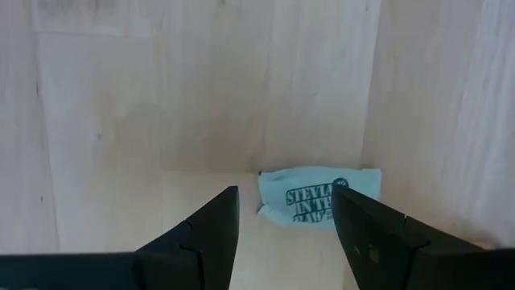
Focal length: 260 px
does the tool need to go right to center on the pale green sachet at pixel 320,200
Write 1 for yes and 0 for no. 1
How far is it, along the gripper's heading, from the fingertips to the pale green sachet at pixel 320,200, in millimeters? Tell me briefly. Looks like 5 millimeters.
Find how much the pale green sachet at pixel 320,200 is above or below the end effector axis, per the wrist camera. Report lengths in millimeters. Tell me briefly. Around 6 millimeters down, I think.
